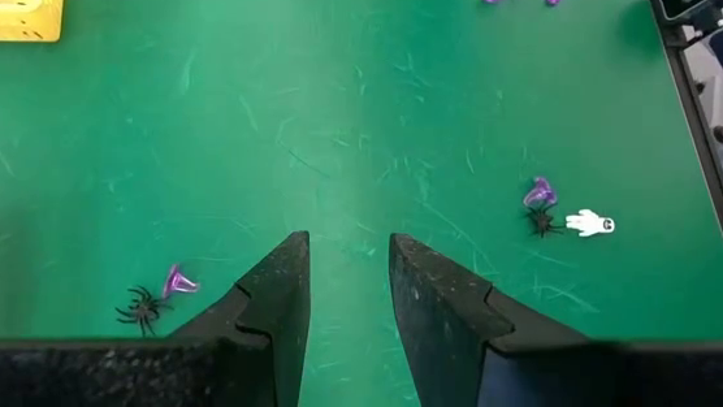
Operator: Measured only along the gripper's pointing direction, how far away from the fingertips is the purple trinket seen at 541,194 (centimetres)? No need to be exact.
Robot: 21 centimeters.
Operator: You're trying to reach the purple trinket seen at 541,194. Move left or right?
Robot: Right.
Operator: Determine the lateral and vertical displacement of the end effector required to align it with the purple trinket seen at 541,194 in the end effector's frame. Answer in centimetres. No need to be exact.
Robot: Right 17 centimeters; down 7 centimeters.
